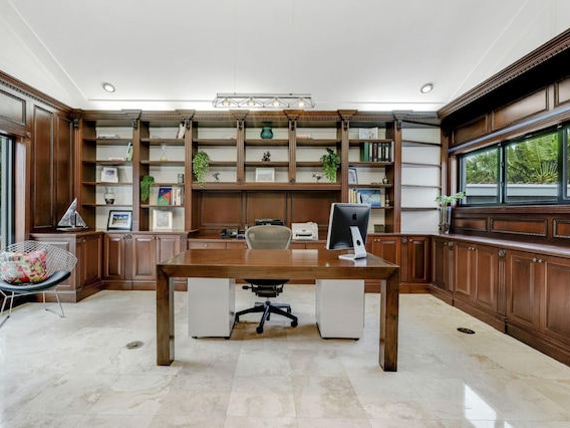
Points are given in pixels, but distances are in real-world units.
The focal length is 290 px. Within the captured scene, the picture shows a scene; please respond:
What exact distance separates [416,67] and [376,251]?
8.18ft

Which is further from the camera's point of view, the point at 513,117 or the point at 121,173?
the point at 121,173

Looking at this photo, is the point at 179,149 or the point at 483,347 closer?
the point at 483,347

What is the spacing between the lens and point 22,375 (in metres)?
1.92

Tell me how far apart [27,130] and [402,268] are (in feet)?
17.3

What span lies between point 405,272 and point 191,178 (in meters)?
3.46

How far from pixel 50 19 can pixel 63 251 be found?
2680 mm

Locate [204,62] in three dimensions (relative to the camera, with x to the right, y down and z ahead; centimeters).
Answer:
(-106, -197, 366)

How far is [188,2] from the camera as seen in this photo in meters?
3.03

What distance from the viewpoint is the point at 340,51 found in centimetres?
360

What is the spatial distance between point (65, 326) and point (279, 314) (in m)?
2.17

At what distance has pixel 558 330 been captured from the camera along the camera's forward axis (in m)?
2.41

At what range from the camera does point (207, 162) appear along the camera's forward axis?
4230mm

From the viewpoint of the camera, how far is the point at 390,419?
1.64 meters

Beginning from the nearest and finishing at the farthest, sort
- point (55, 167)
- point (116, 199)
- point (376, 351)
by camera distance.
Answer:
point (376, 351), point (55, 167), point (116, 199)

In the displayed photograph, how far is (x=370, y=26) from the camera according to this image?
3.32 metres

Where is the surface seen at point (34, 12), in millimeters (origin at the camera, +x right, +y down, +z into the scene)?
(-2770, -2223, 3013)

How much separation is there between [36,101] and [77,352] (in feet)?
10.6

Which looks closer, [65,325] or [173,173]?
[65,325]

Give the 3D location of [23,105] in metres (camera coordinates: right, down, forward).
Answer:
(-3.19, -1.32, 3.32)

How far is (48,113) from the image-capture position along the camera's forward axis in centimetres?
370

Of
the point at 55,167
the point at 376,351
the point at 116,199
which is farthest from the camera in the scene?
the point at 116,199

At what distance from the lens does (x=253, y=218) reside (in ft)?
15.3
